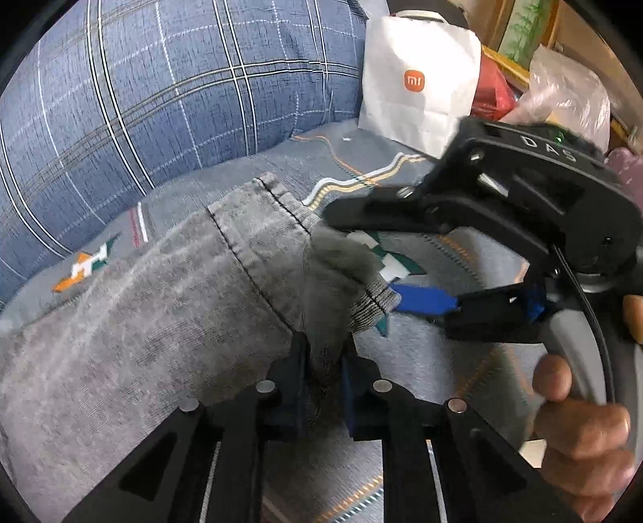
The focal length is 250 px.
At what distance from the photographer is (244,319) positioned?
0.499ft

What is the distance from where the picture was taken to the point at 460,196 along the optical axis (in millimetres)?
82

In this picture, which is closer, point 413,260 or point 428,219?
point 428,219

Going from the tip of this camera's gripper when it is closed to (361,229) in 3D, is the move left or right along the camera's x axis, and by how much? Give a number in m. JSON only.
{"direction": "right", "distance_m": 0.020}

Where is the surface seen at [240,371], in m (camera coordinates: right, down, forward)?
(-0.046, 0.055, 0.131)

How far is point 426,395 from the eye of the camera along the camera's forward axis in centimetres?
14.8

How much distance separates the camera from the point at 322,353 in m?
0.103

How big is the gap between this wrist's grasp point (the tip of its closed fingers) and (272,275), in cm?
6.4

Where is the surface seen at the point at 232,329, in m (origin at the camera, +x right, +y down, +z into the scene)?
(-0.054, 0.034, 0.146)

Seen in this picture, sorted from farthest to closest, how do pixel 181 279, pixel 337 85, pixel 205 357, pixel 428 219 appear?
1. pixel 337 85
2. pixel 181 279
3. pixel 205 357
4. pixel 428 219

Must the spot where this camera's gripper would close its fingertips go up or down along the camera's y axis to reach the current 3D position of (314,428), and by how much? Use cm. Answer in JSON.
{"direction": "down", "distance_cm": 6.4}

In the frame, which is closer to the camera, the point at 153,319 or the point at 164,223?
the point at 153,319

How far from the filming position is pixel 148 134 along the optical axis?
8.12 inches

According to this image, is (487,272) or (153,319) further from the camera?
(487,272)

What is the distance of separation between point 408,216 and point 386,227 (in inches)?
0.46

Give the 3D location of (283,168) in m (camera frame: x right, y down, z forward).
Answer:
(-0.040, -0.122, 0.261)

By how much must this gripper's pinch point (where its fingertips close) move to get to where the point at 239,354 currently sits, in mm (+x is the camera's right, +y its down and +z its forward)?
(-47, 12, 7)

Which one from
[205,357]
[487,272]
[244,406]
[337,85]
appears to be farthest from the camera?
[337,85]

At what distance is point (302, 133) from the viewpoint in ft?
1.172

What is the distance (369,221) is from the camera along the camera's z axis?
11.1 centimetres

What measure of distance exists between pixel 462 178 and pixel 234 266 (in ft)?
0.502

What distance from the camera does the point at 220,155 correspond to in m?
0.295

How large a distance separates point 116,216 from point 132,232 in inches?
2.98

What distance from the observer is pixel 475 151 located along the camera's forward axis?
6.6cm

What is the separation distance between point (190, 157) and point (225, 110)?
3.08 inches

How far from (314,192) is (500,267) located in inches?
8.00
